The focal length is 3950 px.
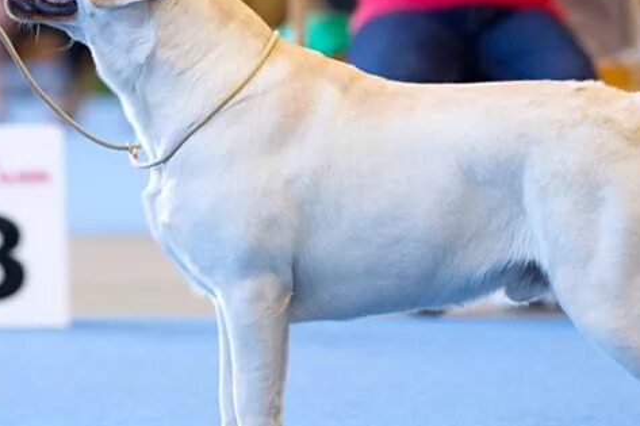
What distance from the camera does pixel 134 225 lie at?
642 inches

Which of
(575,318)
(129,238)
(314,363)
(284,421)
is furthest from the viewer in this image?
(129,238)

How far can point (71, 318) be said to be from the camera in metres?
11.4

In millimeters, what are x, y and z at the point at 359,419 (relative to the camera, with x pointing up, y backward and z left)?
(-435, -8318, -83)

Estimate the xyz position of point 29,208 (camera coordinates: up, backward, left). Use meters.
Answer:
(0.01, -11.18, 0.82)

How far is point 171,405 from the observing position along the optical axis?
28.6ft

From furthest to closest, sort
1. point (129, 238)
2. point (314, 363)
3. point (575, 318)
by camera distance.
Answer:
point (129, 238)
point (314, 363)
point (575, 318)

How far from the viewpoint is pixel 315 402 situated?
879cm

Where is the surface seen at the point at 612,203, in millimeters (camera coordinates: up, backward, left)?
(16, -6498, -481)

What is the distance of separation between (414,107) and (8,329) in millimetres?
4347

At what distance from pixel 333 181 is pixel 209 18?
43cm

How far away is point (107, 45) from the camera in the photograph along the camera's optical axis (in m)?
6.98

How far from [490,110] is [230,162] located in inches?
17.9

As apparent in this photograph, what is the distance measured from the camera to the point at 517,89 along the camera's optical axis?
685cm

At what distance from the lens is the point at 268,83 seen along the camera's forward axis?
692 centimetres

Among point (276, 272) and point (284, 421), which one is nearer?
point (276, 272)

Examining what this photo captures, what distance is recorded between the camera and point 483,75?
38.2ft

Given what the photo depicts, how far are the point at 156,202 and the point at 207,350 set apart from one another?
3.42m

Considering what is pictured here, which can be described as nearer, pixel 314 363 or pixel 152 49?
pixel 152 49

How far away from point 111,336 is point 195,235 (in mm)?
4129

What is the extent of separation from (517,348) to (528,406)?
5.77ft

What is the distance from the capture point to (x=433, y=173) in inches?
264

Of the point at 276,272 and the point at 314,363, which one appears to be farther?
the point at 314,363
